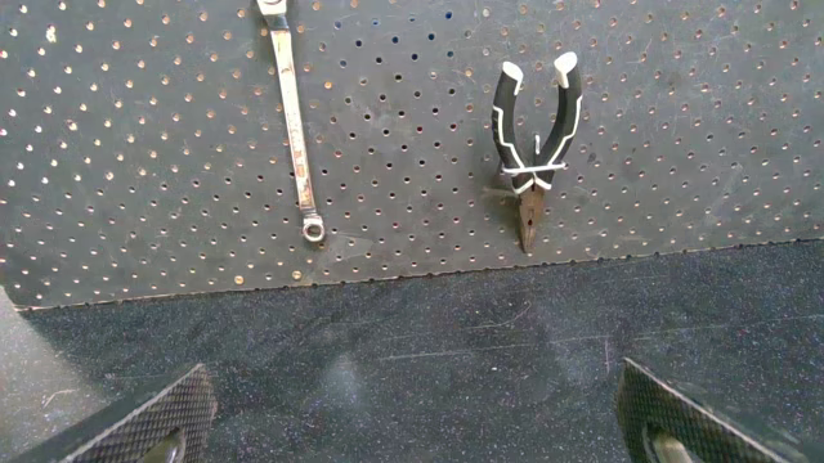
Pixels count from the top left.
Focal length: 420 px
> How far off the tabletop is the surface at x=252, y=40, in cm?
It's 20.4 cm up.
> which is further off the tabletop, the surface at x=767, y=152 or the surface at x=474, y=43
It's the surface at x=474, y=43.
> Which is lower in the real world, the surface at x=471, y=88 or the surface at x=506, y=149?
It's the surface at x=506, y=149.
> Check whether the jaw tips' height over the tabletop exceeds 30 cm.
No
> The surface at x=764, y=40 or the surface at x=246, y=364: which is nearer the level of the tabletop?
The surface at x=246, y=364 is lower.
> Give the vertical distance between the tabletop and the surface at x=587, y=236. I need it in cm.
Its height is 2.6 cm.
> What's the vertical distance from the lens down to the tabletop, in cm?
The camera is at 22.8 cm.
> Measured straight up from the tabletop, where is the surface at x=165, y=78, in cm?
It's 18.5 cm up.
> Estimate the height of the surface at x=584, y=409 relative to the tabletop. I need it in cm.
Its height is 0.0 cm.
